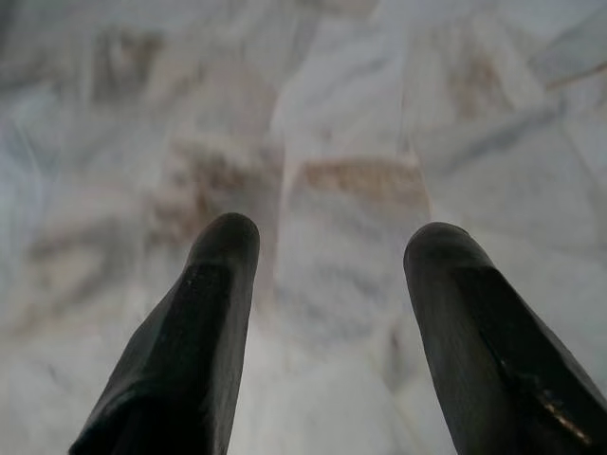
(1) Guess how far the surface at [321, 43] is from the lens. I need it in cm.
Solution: About 102.9 cm.
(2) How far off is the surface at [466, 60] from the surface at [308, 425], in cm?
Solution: Somewhere around 88.0 cm.
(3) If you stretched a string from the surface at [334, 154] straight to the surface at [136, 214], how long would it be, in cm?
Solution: I get 48.5 cm.
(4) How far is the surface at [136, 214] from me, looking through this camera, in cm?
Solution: Estimated at 91.0 cm.
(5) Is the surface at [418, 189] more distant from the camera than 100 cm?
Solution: no
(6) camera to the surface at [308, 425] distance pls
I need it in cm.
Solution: Its depth is about 66.3 cm.
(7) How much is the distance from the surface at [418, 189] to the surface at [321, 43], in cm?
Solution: Looks like 50.0 cm.
